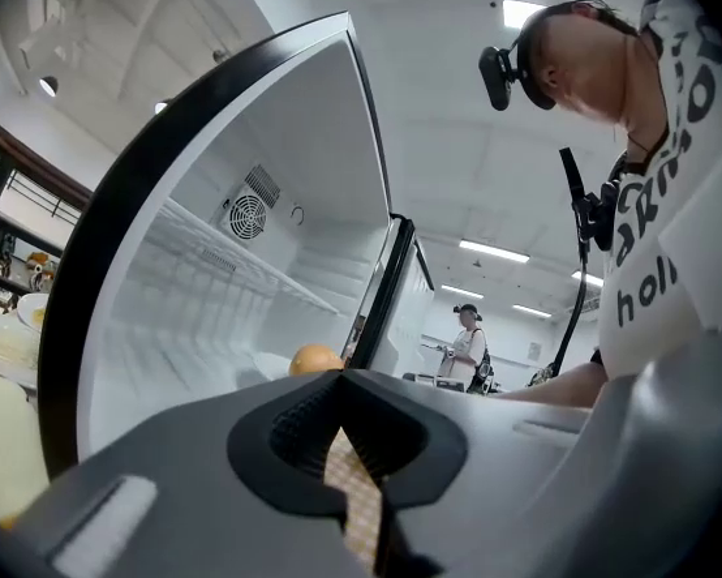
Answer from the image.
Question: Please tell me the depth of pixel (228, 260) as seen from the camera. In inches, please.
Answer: 12.1

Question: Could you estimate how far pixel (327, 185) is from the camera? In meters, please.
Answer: 0.358

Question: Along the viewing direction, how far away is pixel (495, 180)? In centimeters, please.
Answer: 222.2

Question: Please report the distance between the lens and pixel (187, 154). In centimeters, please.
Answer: 6.4

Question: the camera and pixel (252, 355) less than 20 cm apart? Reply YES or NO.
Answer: NO

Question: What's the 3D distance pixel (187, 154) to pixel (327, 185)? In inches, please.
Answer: 12.8

